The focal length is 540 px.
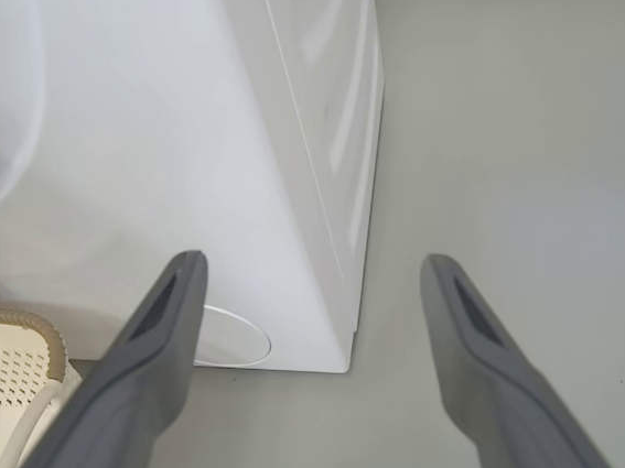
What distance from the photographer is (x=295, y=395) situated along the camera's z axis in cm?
46.8

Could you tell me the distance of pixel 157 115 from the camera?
0.251 m

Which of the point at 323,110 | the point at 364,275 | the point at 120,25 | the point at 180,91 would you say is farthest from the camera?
the point at 364,275

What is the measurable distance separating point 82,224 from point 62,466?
0.296 m

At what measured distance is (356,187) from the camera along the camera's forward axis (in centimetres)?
47.8

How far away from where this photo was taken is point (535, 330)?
17.84 inches

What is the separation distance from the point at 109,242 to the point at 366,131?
0.963 ft

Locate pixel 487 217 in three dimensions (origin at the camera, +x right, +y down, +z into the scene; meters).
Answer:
(0.172, -0.017, 0.535)

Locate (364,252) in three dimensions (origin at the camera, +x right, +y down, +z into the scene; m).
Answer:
(0.050, 0.017, 0.523)

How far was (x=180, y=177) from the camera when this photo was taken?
28.6 centimetres

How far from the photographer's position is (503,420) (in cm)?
7.1

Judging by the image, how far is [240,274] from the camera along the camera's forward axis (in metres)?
0.354

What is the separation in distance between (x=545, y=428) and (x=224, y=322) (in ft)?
1.155

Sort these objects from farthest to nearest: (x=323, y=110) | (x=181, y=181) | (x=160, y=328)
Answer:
(x=323, y=110)
(x=181, y=181)
(x=160, y=328)

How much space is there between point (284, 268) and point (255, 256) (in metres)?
0.021

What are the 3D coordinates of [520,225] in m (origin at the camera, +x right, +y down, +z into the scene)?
(0.199, -0.009, 0.522)

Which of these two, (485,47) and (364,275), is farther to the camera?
(485,47)

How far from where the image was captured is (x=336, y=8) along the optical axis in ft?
1.296

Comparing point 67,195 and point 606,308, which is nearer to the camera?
point 67,195

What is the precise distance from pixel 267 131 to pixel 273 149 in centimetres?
1.3

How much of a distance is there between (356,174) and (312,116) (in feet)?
0.517

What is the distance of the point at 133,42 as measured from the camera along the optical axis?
0.719 feet

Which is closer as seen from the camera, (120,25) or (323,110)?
(120,25)
